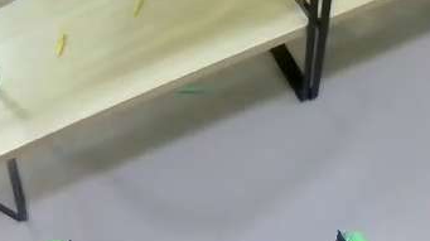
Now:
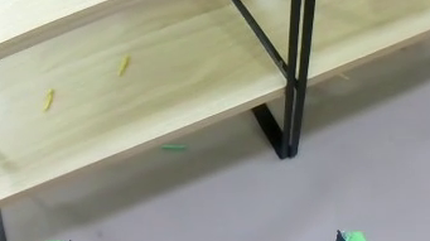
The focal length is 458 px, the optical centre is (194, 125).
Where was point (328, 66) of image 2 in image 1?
[350, 5]
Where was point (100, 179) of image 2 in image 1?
[115, 124]
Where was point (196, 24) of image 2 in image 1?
out of view
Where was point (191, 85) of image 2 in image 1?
[208, 24]
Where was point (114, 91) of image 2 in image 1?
[128, 33]
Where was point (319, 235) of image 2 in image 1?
[340, 179]
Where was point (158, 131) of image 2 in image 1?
[175, 73]
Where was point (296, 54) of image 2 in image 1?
out of view
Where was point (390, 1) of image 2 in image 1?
out of view
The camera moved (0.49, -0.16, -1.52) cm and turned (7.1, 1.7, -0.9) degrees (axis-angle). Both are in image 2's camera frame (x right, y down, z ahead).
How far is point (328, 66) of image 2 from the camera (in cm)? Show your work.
In image 1: (350, 5)
Lens distortion: too large to triangulate
Depth by eye ≈ 47.5 cm
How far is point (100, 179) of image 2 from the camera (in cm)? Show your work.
In image 1: (115, 124)
Lens distortion: small
Corrected for the turn = (115, 124) rotated by (-7.1, -1.7, 0.9) degrees = (100, 180)
Parallax in y = 180 − 179 = 1 px, too small to triangulate
Depth by eye ≈ 61.7 cm
